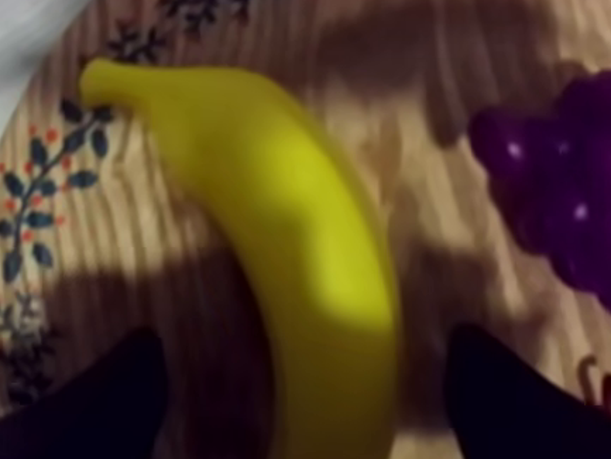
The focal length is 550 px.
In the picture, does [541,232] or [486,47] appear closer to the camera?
[541,232]

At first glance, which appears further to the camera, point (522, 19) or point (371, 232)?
point (522, 19)

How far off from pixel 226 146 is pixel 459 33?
0.250ft

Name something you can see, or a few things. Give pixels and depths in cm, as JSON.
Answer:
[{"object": "banana", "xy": [289, 259], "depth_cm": 11.2}, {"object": "wooden board", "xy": [50, 187], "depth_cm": 13.1}]

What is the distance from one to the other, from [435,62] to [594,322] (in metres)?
0.093

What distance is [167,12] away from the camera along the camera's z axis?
131mm

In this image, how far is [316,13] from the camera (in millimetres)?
138

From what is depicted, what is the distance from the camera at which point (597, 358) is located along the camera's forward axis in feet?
0.502

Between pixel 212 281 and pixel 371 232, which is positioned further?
pixel 212 281

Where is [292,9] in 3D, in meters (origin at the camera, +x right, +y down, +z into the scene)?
(-0.004, -0.058, 0.136)

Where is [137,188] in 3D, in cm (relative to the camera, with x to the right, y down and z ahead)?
(-4.3, -1.1, 13.6)

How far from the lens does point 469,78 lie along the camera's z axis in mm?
145

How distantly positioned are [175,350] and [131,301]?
0.058 feet

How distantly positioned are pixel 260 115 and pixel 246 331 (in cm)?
5.9

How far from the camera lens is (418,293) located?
0.148 m

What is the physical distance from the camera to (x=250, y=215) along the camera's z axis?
0.373ft

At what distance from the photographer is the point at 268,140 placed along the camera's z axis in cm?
11.2

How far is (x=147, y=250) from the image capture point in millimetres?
138
